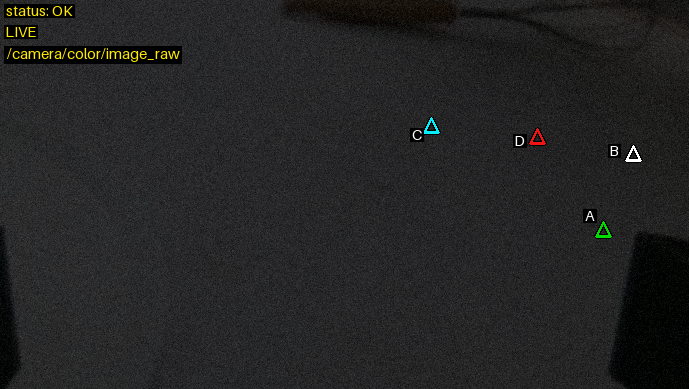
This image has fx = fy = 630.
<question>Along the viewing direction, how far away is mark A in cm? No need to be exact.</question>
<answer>33cm.</answer>
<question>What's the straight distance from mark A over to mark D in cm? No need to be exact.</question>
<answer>8cm.</answer>
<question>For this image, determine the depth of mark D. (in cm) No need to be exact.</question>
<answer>40cm.</answer>
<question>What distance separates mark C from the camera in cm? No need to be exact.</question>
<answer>37cm.</answer>
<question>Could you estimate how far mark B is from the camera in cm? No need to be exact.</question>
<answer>41cm.</answer>
